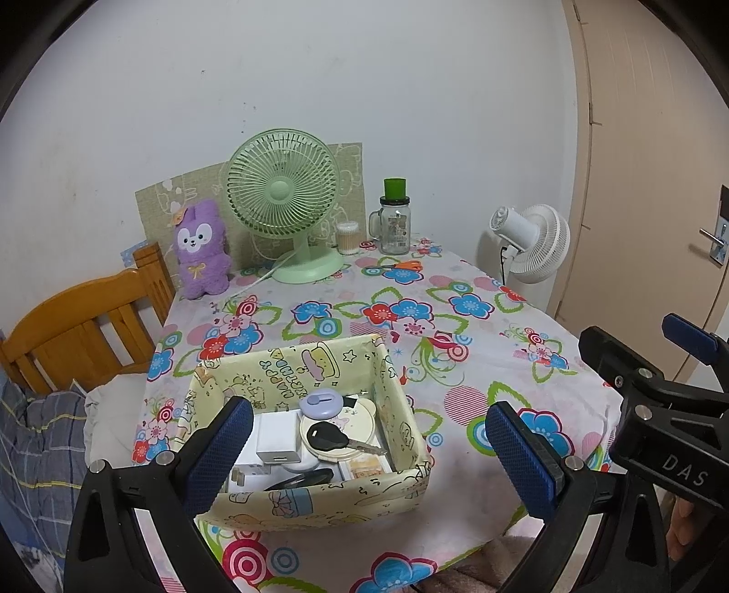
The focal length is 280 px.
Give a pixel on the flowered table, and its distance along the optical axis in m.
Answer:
[479,365], 0.362 m

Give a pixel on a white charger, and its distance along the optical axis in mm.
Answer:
(277, 438), 229 mm

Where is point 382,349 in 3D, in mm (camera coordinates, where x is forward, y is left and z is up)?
(261, -15, -28)

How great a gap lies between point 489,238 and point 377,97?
0.649 m

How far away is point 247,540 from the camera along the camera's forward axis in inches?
7.25

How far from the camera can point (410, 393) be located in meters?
0.333

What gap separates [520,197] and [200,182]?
3.534 feet

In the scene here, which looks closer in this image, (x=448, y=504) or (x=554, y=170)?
(x=448, y=504)

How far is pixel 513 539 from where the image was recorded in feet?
0.561

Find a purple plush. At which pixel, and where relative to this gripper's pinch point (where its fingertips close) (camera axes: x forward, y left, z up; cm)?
(201, 248), offset (39.1, 36.2, 18.9)

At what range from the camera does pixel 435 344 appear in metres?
0.402

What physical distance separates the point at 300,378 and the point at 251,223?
1.111ft

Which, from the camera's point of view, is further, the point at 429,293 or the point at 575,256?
the point at 575,256

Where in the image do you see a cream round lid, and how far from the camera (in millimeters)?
(353, 420), 262 millimeters

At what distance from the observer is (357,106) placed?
1.841 feet

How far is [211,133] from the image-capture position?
1.535ft

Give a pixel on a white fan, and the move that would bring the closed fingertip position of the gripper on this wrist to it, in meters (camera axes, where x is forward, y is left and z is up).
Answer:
(531,243), offset (0.643, -0.531, 0.279)

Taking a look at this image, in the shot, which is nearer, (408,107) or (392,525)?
(392,525)

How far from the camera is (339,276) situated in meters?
0.601

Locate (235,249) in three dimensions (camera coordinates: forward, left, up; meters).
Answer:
(0.644, 0.336, 0.178)

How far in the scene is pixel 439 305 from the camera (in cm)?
48.7

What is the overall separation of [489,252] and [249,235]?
0.847 metres

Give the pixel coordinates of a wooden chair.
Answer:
(78,319)
